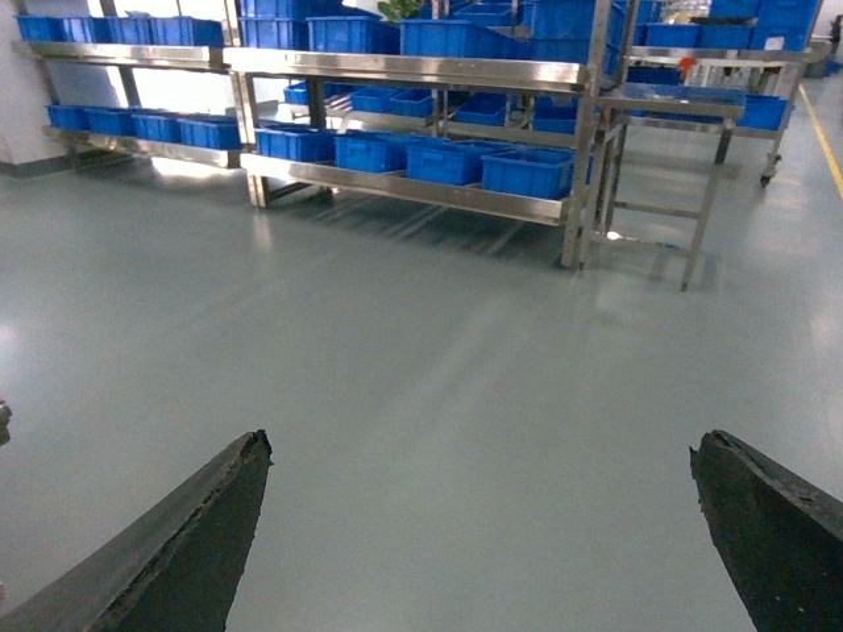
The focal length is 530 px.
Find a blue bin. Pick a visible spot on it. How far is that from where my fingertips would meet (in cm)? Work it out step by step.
Where the fingertips would meet: pixel (479, 447), depth ~ 10.1 cm
Blue bin: pixel (524, 171), depth ~ 229.6 cm
Ahead = object depth - fingertip depth = 229.6 - 10.1 = 219.5 cm
Right of the fingertips ~ 39.3 cm
Down from the fingertips ~ -70.0 cm
Total distance = sqrt(ahead**2 + right**2 + down**2) = sqrt(219.5**2 + 39.3**2 + (-70.0)**2) = 233.7 cm
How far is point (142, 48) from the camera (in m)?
2.960
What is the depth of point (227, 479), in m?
0.083
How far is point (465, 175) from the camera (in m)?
2.500
